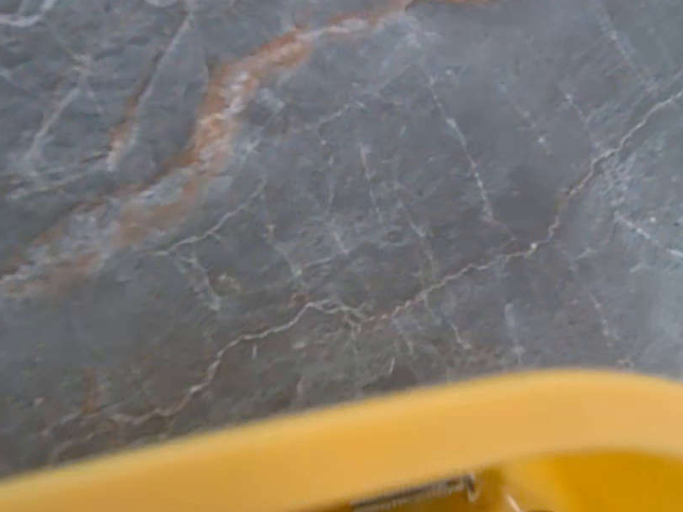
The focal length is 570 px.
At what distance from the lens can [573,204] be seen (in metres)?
0.118

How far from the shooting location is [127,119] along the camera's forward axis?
106mm

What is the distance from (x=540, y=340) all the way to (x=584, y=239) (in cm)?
2.3

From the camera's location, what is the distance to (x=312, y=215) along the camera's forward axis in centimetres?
11.0

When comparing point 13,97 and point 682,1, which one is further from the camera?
point 682,1

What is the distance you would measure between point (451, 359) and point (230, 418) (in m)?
0.043

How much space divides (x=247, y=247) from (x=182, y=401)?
0.090 ft

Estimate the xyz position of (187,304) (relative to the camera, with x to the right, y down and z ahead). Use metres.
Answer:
(-0.027, 0.008, 0.105)

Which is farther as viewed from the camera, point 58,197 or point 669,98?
point 669,98

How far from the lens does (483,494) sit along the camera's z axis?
0.107 metres

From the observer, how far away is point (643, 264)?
120mm

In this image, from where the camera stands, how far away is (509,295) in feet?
0.376

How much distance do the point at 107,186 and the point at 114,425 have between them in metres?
0.039

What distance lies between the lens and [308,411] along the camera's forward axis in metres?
0.107

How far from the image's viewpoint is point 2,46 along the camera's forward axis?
104 mm

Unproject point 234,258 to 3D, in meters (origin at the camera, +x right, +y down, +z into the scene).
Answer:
(-0.019, 0.000, 0.107)

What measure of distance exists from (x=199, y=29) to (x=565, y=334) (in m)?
0.092

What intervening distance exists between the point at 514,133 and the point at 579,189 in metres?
0.019

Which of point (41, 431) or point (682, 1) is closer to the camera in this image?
point (41, 431)

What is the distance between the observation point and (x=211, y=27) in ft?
0.359

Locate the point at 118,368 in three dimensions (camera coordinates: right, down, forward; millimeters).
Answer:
(-38, 18, 103)
